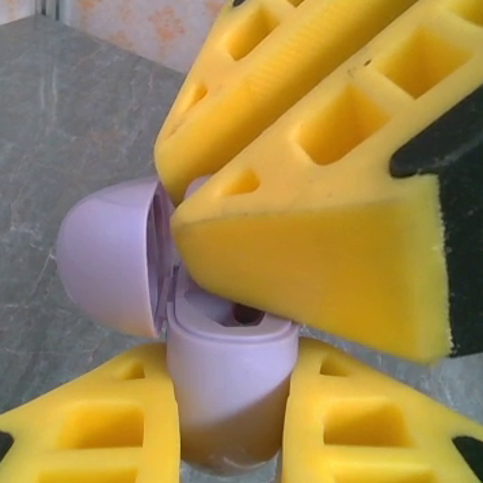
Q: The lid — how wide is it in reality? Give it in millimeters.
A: 18
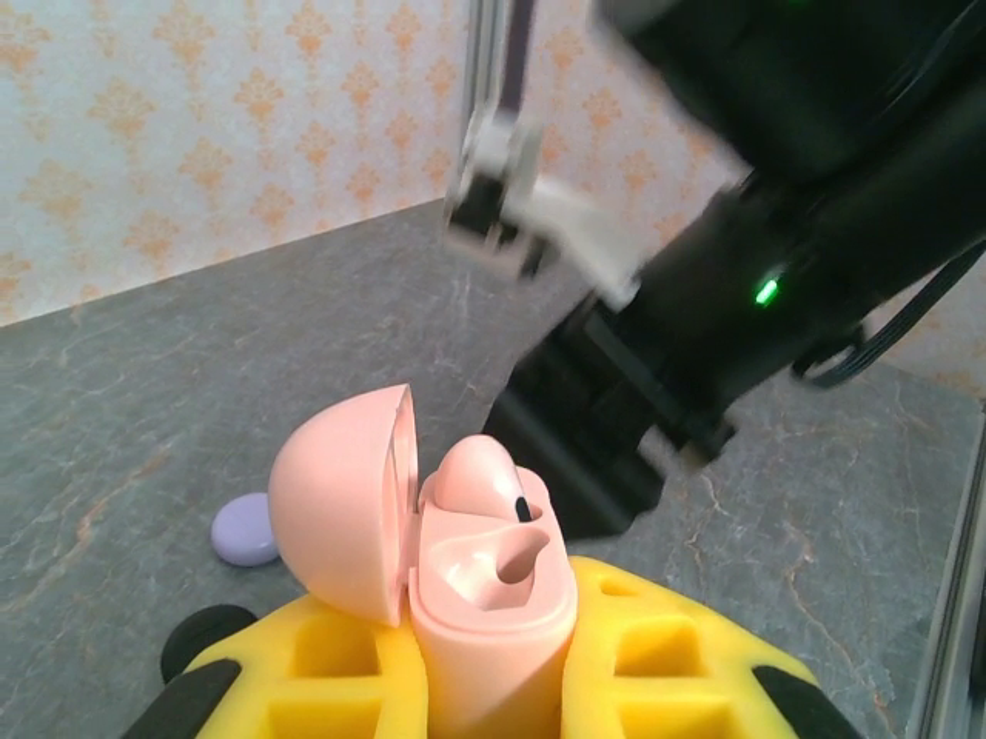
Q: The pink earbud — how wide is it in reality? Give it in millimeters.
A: 12
